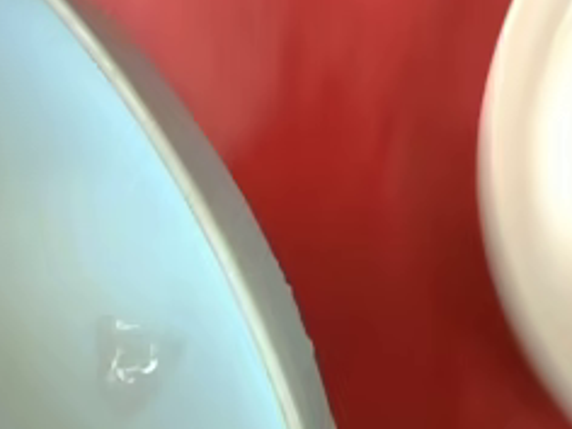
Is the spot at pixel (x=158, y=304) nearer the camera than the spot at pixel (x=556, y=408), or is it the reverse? The spot at pixel (x=158, y=304)
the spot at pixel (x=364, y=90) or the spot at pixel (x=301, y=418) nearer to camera The spot at pixel (x=301, y=418)
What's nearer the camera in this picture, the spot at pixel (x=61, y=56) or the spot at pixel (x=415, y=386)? The spot at pixel (x=61, y=56)
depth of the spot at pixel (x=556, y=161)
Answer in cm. Approximately 19.7 cm
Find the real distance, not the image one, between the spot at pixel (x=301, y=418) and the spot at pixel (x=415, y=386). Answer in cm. Approximately 13.6 cm
